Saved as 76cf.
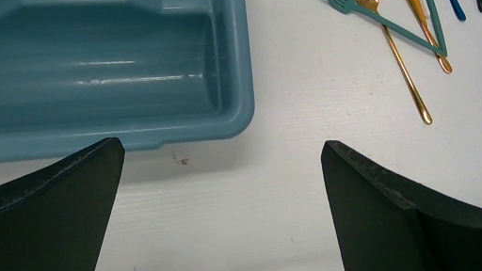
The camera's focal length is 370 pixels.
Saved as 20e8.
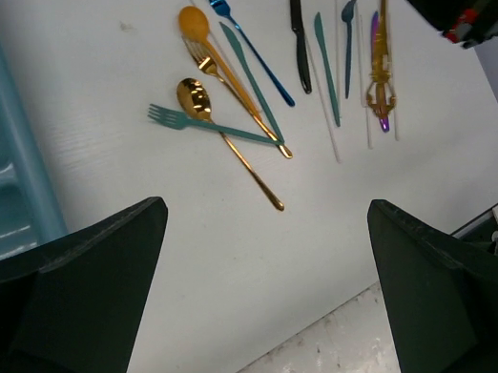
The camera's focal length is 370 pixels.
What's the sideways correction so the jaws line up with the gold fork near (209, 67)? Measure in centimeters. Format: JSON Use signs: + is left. {"left_cm": 9.1}
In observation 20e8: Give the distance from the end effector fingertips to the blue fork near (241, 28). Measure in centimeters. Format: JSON {"value_cm": 43.2}
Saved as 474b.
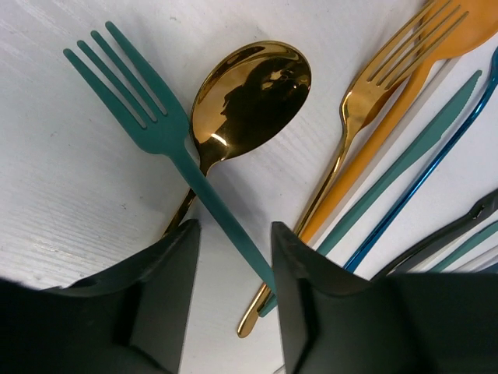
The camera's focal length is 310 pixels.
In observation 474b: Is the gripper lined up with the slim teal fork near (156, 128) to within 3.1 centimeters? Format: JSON {"value": false}
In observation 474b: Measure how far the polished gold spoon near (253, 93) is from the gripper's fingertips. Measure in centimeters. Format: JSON {"value_cm": 6.3}
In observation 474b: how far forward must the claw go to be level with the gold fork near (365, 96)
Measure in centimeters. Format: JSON {"value_cm": 4.1}
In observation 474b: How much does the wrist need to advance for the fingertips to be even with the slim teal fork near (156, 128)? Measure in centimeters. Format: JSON {"value_cm": 1.0}
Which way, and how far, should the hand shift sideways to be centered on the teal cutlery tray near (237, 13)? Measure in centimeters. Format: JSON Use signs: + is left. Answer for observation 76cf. {"left_cm": -0.6}
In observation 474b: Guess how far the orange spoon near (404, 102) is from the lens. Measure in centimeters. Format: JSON {"value_cm": 14.7}
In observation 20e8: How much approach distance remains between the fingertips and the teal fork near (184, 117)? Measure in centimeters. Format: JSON {"value_cm": 25.6}
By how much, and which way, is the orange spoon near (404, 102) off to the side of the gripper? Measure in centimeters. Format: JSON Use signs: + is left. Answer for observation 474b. {"left_cm": -8.3}
